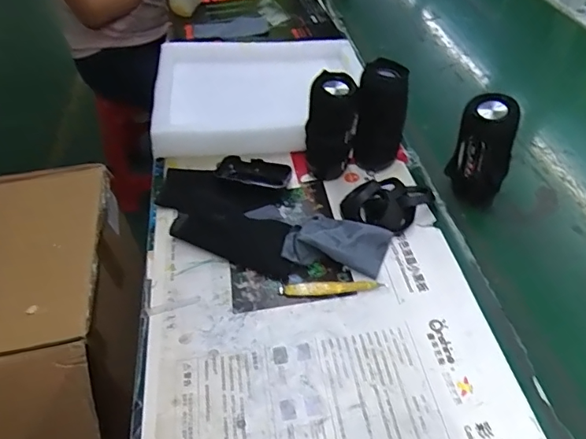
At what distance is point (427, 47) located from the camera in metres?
1.027

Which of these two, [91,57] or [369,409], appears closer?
[369,409]

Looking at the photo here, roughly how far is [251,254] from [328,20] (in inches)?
28.21

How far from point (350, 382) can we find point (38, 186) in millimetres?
668

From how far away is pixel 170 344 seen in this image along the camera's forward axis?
53.2 cm

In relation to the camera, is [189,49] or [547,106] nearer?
[189,49]

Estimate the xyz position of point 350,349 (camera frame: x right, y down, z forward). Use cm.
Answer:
(6.1, 13.9, 51.7)

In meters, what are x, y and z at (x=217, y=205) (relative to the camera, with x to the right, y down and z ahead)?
(-0.106, -0.019, 0.687)

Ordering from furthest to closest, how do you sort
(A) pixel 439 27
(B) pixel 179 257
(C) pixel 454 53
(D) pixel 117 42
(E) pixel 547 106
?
(D) pixel 117 42 → (E) pixel 547 106 → (A) pixel 439 27 → (C) pixel 454 53 → (B) pixel 179 257

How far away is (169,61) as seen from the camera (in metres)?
0.902

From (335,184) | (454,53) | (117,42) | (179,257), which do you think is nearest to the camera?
(179,257)

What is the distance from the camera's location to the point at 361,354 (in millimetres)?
513

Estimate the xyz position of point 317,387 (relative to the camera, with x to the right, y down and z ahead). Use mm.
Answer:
(24, 169, 489)

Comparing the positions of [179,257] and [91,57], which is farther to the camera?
[91,57]

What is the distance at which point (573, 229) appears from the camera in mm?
629

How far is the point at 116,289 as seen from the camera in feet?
2.496

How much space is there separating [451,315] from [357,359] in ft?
0.383

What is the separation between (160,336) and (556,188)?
0.561 metres

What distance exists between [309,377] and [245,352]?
0.075 metres

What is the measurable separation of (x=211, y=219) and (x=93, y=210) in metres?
0.228

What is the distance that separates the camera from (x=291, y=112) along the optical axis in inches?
42.03

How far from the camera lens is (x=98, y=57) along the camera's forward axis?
1441mm

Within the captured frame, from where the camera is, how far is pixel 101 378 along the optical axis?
2.067 ft
